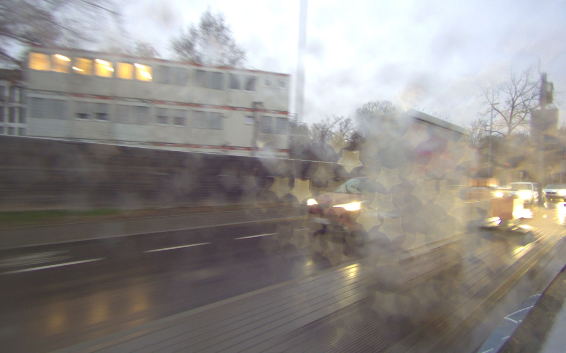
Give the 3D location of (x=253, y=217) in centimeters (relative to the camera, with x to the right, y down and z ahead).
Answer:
(-83, 139, 947)

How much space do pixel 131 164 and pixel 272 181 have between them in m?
6.13

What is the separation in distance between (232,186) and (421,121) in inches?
1256

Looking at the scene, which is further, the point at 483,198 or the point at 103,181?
the point at 103,181

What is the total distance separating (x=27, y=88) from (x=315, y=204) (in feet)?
67.9

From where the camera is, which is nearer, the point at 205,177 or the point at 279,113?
the point at 205,177

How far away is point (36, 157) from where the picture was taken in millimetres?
8155

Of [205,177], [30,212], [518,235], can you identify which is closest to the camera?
[518,235]

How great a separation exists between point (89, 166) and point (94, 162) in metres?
0.19

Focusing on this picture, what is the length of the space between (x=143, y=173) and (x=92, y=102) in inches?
498

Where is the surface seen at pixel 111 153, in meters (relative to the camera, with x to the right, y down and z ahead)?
(-5.36, -0.61, 9.34)

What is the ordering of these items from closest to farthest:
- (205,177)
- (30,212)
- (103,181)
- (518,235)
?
(518,235) < (30,212) < (103,181) < (205,177)

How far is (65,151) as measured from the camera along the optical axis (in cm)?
858

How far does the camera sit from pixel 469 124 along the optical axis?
19.4 ft

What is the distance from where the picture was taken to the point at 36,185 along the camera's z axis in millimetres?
8175

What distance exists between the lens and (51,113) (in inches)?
733

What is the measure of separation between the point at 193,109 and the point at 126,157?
11.7 m

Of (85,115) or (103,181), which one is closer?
(103,181)

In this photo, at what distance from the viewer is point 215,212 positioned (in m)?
10.1

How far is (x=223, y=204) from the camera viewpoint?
1203 centimetres

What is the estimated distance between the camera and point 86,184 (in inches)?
352

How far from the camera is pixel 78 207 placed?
8.81 m

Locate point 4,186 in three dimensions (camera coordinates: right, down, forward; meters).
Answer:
(-7.26, 0.33, 7.72)
